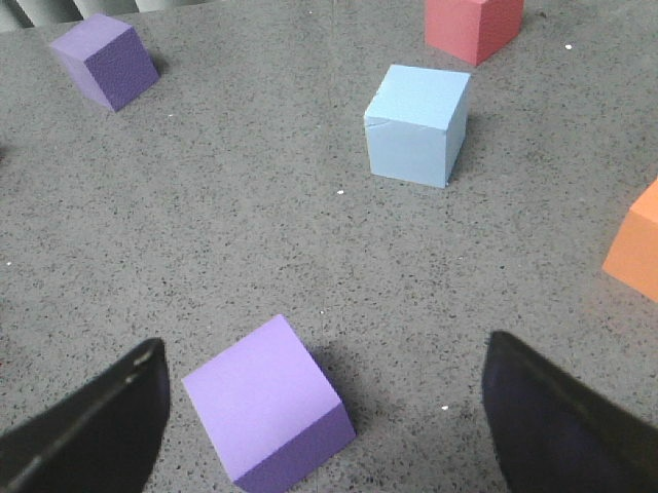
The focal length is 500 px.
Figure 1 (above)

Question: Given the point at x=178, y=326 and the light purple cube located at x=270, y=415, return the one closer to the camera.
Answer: The light purple cube located at x=270, y=415

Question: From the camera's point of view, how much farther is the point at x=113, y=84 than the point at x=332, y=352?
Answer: 169 mm

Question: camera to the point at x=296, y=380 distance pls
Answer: 251 mm

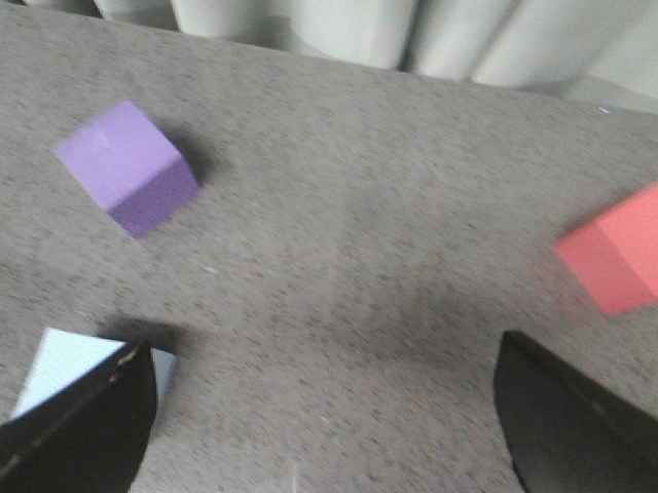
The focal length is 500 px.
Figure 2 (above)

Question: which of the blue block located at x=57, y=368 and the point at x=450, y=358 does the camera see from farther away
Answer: The point at x=450, y=358

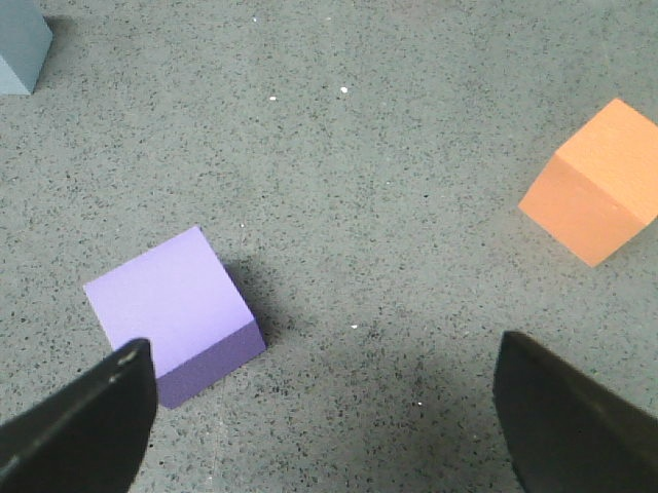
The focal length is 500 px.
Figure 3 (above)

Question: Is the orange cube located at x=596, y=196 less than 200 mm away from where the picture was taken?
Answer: No

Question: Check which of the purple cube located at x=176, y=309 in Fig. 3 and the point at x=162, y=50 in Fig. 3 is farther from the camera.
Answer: The point at x=162, y=50 in Fig. 3

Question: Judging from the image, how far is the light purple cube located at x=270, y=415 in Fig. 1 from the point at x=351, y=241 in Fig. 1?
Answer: 156 mm

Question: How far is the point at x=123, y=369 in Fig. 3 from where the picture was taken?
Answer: 98 mm

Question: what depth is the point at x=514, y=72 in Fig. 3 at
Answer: 386 mm

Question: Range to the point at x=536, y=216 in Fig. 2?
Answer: 388 mm

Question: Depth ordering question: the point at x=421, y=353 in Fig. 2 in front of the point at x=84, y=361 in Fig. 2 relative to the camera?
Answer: No

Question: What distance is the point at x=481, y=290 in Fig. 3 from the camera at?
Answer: 310 mm

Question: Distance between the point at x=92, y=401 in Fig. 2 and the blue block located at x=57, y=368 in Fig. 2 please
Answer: 230 mm

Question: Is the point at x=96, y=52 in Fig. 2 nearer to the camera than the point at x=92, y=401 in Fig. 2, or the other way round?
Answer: The point at x=92, y=401 in Fig. 2

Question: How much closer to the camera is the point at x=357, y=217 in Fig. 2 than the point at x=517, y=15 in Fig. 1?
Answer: 72 mm

